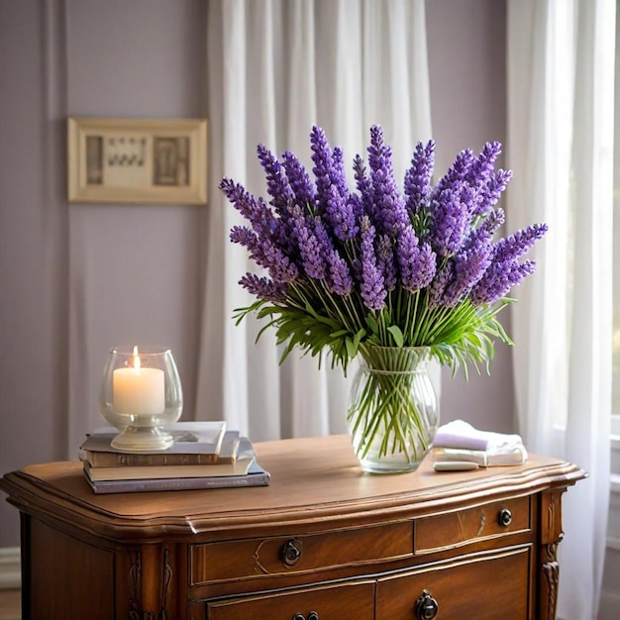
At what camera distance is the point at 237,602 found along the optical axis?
1.73m

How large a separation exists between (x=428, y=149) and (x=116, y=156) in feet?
4.84

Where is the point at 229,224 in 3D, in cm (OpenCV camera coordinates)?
(-26, -28, 306)

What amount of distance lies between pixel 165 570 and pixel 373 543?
0.43 metres

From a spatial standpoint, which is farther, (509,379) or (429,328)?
(509,379)

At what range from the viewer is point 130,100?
10.1 ft

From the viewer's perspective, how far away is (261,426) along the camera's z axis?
311 cm

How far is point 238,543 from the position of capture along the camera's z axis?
172cm

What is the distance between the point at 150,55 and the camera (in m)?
3.09

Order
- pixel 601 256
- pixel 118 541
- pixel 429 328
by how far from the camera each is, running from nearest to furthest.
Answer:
pixel 118 541, pixel 429 328, pixel 601 256

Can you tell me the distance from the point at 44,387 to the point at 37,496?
4.26 feet

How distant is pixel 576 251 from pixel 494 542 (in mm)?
1167

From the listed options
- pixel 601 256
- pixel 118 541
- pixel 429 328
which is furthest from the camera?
pixel 601 256

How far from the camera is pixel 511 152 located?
3.17 metres

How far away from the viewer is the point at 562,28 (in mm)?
3027

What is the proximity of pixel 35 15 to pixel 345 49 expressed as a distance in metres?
1.01

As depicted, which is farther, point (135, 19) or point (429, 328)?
point (135, 19)

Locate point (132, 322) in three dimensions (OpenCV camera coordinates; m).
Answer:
(-0.59, 0.04, 3.13)

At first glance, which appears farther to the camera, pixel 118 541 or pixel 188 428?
pixel 188 428

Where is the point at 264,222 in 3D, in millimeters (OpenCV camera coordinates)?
(-91, -177, 1894)

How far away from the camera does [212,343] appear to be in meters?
3.10

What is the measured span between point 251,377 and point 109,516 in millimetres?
1487

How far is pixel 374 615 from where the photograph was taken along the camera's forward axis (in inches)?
73.9
